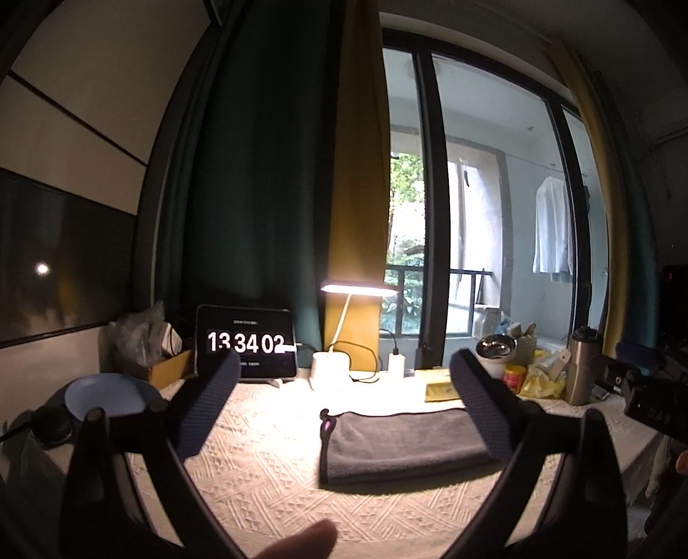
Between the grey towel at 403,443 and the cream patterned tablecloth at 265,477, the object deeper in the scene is the grey towel.
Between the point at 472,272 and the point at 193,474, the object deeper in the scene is the point at 472,272.
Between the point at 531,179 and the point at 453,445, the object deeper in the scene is the point at 531,179.
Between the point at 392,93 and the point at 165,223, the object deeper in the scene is the point at 392,93.
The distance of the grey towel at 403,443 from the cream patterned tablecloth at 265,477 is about 21.5 centimetres.
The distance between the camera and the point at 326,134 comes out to 61.5 centimetres.
